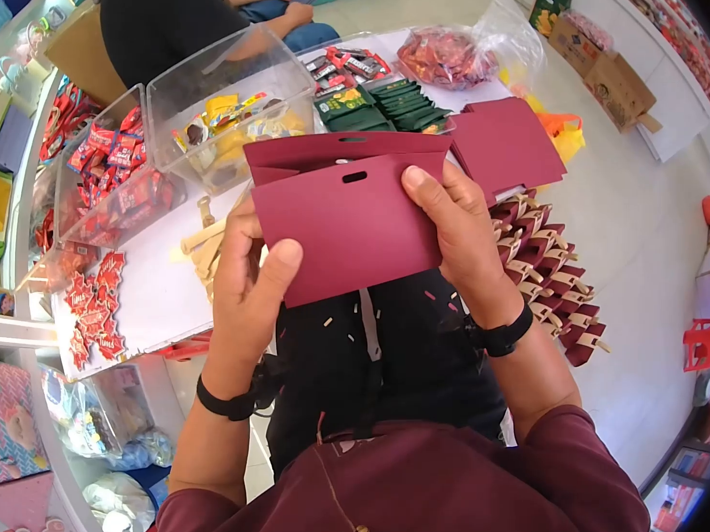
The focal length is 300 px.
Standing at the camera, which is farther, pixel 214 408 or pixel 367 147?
pixel 214 408

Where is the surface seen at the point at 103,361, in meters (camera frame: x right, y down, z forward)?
(-0.493, 0.199, 0.412)

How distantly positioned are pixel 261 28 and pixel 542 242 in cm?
96.1

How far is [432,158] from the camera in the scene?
0.222m

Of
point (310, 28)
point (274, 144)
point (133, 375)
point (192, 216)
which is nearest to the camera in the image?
point (274, 144)

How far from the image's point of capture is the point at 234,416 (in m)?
0.254

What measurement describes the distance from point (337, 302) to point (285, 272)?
28.7 cm

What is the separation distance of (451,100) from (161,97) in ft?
1.872

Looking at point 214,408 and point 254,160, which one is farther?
point 214,408

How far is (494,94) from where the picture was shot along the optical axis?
50.7 cm

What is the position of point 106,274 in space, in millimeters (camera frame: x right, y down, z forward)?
(-491, 19, 440)

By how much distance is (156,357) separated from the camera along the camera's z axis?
0.808m

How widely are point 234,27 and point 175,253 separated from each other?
44.3 cm

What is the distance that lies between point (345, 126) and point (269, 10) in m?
0.610

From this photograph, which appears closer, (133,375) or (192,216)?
(192,216)

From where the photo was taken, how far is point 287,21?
53.4 centimetres

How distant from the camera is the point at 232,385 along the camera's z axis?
9.38 inches

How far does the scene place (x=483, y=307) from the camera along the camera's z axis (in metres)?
0.266

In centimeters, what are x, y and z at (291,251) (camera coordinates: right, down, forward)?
(-4.6, -1.1, 21.3)

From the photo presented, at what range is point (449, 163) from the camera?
233 mm

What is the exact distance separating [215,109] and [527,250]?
95.3cm

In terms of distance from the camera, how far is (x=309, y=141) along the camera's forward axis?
19.6cm

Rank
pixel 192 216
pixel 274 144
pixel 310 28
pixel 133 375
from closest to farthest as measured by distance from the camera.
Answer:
1. pixel 274 144
2. pixel 192 216
3. pixel 310 28
4. pixel 133 375
